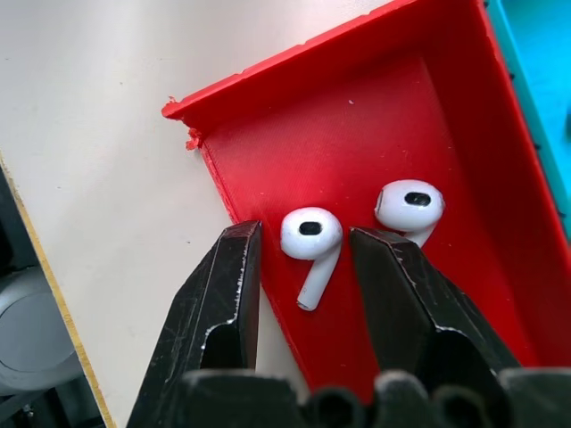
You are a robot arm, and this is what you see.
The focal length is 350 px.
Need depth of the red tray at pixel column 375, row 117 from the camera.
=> 102 millimetres
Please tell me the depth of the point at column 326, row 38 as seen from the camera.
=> 71 millimetres
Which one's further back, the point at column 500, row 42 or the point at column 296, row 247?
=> the point at column 296, row 247
